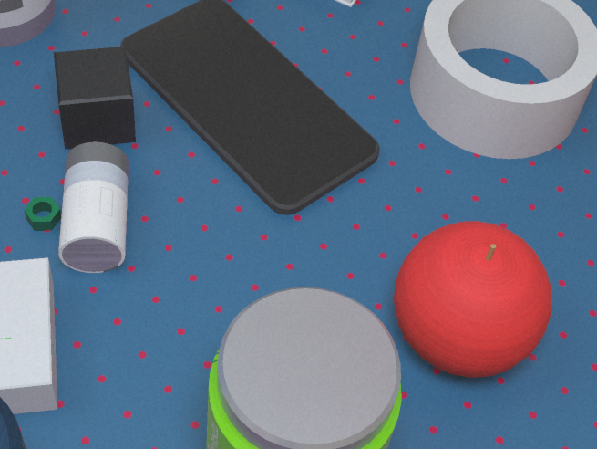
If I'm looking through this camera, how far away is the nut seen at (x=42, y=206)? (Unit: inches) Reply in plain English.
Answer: I'd say 23 inches.
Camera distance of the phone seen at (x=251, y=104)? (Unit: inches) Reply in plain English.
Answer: 24 inches or so.
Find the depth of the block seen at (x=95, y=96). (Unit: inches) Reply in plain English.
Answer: It's about 23 inches away.
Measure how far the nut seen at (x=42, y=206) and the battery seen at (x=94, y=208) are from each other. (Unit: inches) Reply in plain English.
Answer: They're about 2 inches apart.
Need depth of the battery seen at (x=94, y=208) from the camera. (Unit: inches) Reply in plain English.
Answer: Maybe 21 inches.
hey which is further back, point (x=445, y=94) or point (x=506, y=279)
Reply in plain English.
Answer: Farther: point (x=445, y=94)
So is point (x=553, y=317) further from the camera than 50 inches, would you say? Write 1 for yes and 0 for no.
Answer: 0
